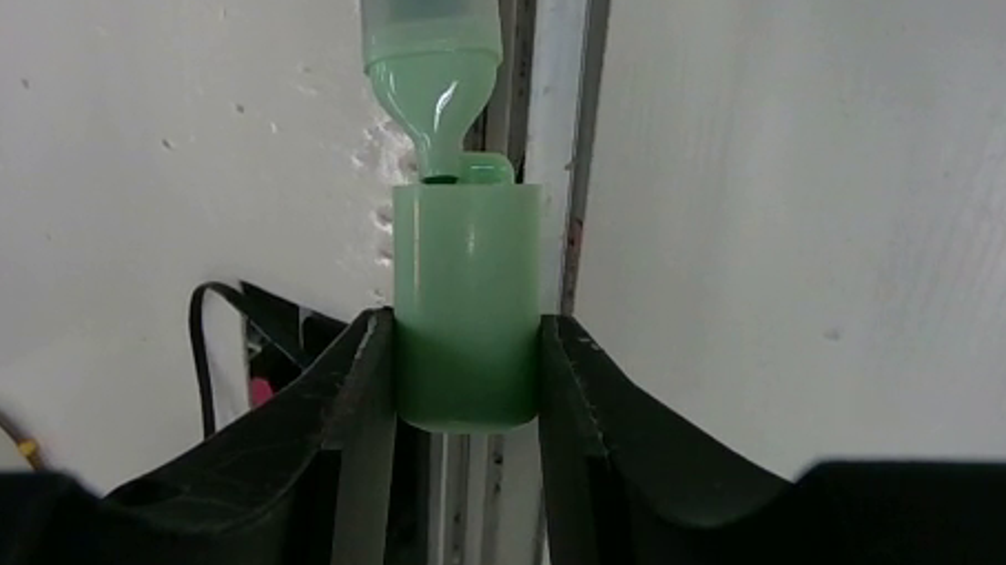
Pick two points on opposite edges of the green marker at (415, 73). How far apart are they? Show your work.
Actual size ≈ 2.2 cm
Opposite edges: (368, 78), (496, 66)
Apparent size = √((496 − 368)² + (78 − 66)²) = 129 px
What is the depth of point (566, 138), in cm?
33.4
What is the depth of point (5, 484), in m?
0.034
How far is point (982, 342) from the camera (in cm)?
26.5
